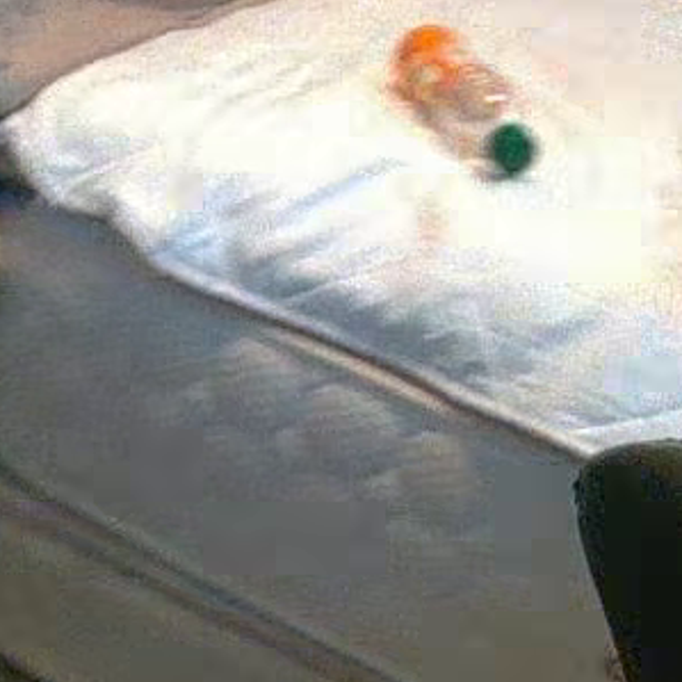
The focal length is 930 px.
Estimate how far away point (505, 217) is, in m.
0.598
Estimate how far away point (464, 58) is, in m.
0.679
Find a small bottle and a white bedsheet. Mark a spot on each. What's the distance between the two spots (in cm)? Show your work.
Small bottle: pixel (459, 94), depth ~ 65.9 cm
White bedsheet: pixel (655, 288), depth ~ 54.9 cm
Gap in the image plane ~ 17.4 cm
Depth gap = 65.9 - 54.9 = 11.0 cm
Distance = sqrt(gap in the image plane**2 + depth gap**2) = sqrt(17.4**2 + 11.0**2) = 20.6 cm
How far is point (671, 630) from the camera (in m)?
0.083
